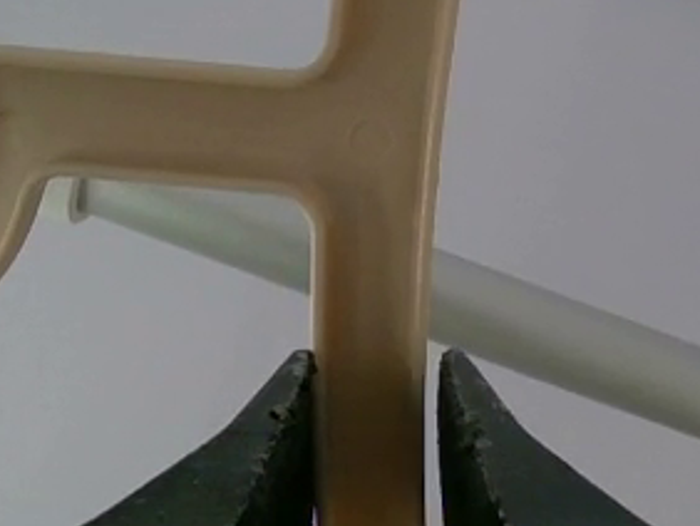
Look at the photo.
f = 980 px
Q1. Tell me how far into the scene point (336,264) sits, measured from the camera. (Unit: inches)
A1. 5.1 in

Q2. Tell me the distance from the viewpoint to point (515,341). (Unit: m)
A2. 0.216 m

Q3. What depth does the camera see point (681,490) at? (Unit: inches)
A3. 23.3 in

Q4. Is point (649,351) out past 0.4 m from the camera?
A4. no

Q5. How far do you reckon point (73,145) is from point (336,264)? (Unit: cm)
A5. 3.9 cm

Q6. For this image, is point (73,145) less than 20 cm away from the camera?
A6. yes

